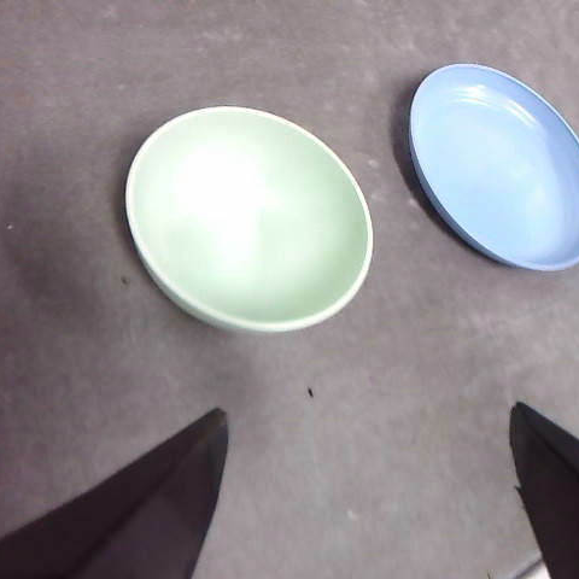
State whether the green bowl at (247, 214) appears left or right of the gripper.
Left.
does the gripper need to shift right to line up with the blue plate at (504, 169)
Yes.
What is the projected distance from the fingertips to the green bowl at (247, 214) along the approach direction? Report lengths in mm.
240 mm.
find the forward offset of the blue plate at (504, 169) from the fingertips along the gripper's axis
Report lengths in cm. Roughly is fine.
40 cm.
